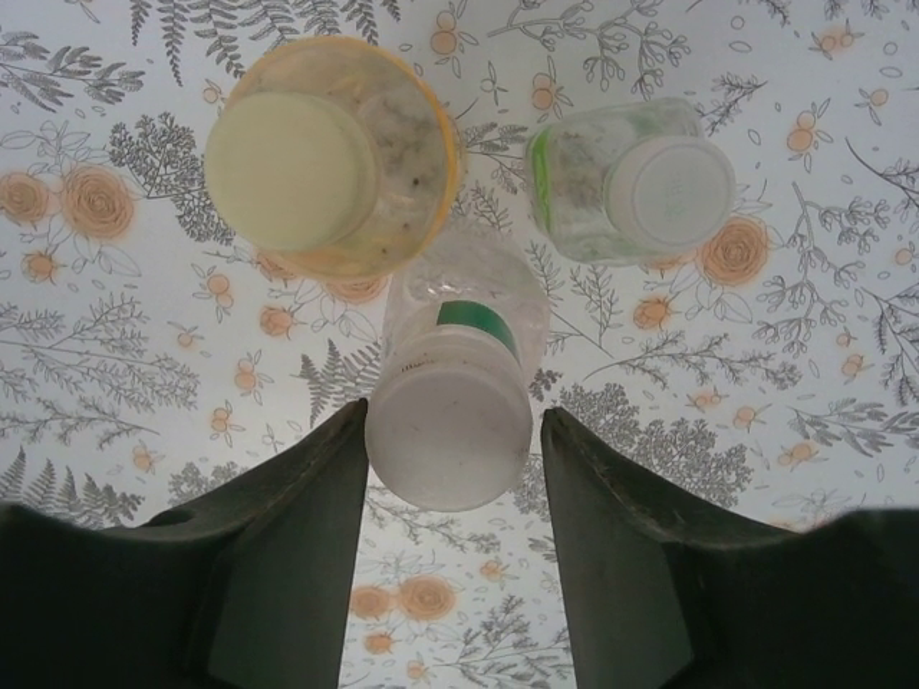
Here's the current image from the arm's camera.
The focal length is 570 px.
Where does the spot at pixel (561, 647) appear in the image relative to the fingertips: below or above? Below.
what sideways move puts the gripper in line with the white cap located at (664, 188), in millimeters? Right 57 mm.
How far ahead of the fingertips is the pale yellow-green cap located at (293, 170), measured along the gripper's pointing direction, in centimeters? Around 0.8 cm.
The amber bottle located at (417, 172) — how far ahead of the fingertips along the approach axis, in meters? Around 0.039 m.
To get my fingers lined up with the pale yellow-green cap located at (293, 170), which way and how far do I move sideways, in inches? Left 1.1 in.
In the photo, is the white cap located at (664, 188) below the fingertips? No.
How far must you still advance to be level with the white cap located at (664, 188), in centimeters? Around 5.0 cm.
